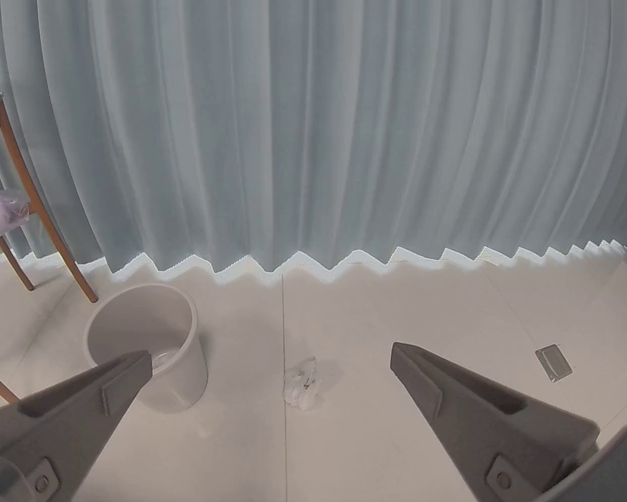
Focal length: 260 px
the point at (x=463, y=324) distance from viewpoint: 74 cm
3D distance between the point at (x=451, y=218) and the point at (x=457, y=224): 5 cm
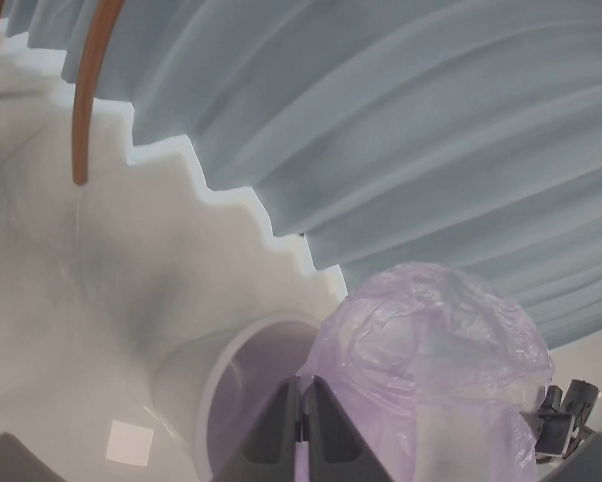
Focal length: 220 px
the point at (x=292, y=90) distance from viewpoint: 31 cm
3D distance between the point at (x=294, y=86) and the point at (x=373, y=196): 30 cm
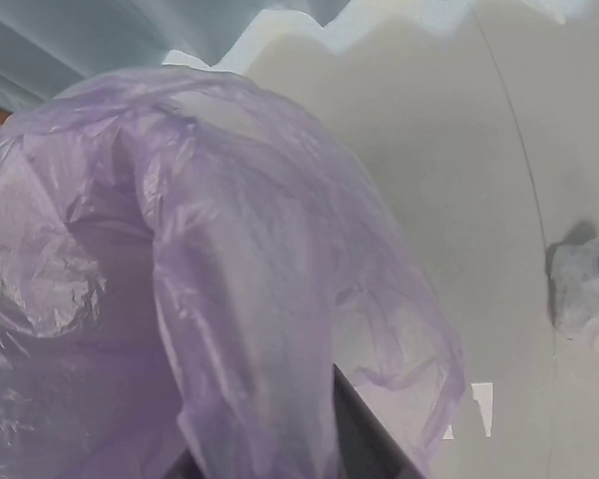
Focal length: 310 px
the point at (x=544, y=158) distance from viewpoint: 27 cm
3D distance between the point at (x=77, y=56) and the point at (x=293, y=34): 36 cm
